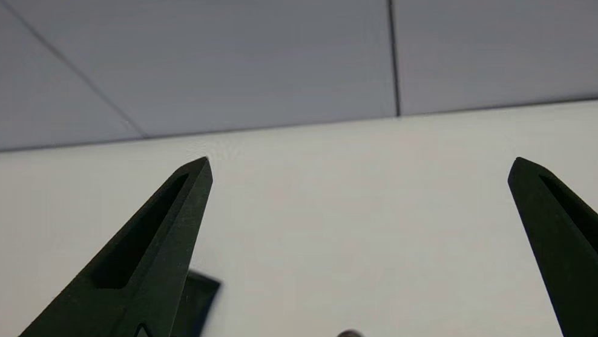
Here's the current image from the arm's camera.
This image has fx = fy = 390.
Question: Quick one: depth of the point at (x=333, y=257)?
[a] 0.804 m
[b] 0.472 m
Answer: b

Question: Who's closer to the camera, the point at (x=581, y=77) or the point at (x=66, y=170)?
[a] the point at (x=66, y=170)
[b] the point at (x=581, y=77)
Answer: b

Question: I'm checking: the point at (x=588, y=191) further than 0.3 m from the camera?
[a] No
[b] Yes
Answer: b

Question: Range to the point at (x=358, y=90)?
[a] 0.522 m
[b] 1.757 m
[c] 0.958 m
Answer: a

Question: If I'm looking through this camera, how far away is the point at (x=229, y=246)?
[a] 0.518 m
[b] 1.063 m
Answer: a

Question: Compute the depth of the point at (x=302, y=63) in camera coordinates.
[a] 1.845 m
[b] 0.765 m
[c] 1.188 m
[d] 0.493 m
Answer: d

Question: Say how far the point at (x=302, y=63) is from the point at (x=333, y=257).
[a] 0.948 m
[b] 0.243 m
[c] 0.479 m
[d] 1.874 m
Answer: b

